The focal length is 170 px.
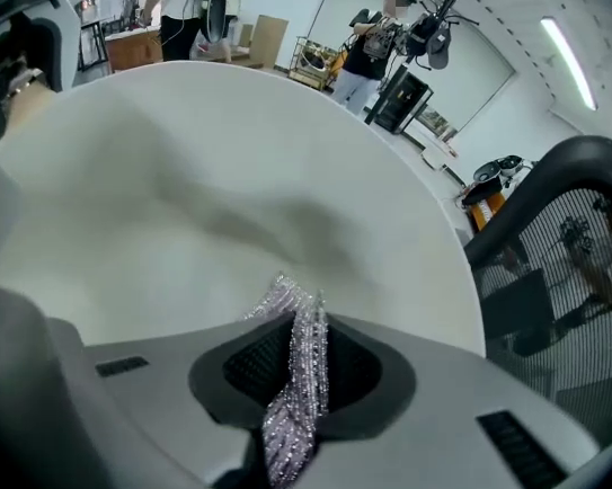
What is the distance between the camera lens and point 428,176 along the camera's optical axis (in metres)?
2.277

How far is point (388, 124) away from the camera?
97.35 inches

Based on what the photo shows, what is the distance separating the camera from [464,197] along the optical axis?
246.0cm

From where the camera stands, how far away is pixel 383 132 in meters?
2.393

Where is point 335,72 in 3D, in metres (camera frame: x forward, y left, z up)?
(2.013, -0.480, 2.855)

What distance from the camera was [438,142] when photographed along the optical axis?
2.381 meters

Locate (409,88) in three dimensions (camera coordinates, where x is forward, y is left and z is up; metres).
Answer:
(1.856, -1.708, 2.534)

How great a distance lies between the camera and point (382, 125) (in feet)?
8.134

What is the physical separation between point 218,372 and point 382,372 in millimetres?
63

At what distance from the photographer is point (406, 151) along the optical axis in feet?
7.785

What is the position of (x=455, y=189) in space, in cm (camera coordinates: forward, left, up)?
(259.7, -298.0, 103.5)

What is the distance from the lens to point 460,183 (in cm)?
289.9

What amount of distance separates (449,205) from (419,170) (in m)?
0.723

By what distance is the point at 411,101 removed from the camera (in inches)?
79.35
